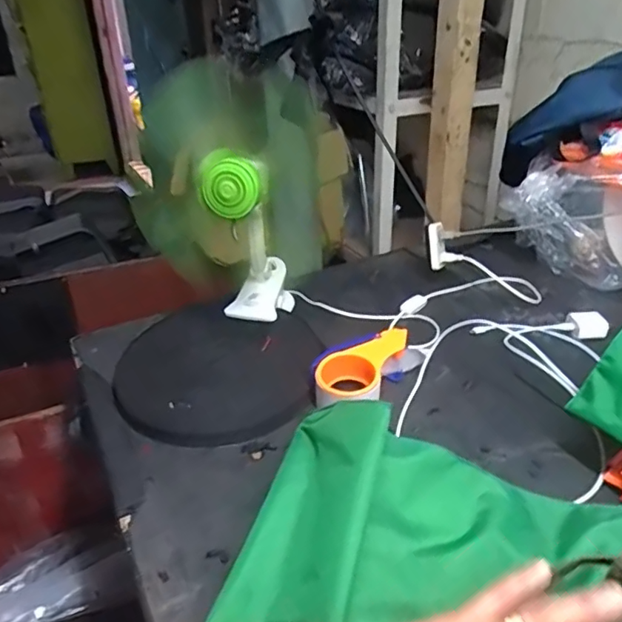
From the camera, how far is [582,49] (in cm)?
131.4

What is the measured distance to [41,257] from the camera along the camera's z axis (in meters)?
1.375

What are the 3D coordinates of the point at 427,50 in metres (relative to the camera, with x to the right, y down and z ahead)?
(0.283, -0.632, 1.300)

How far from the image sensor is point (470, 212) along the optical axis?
175.3cm

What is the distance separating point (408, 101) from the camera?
133.3 centimetres

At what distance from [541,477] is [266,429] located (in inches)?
12.46

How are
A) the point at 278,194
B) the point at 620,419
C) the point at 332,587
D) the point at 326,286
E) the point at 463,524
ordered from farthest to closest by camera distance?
the point at 278,194, the point at 326,286, the point at 620,419, the point at 463,524, the point at 332,587

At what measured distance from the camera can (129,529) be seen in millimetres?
550

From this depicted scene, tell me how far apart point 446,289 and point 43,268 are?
41.03 inches

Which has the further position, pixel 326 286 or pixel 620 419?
pixel 326 286

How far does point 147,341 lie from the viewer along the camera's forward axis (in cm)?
77.9

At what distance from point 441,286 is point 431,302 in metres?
0.051

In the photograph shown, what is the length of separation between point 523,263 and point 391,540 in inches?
30.06

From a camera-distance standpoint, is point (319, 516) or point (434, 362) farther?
point (434, 362)

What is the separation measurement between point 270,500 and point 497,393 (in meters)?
0.379

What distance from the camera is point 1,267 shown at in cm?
143.5

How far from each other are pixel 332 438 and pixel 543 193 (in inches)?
25.22

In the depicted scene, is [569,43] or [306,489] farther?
[569,43]

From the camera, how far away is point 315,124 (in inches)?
46.46

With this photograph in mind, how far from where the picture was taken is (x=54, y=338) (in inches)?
59.32

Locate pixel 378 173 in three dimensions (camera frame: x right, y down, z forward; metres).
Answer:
(0.181, -0.371, 1.447)

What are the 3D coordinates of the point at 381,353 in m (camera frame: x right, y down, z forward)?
(0.093, 0.056, 0.703)

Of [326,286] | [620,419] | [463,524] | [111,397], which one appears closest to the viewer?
[463,524]
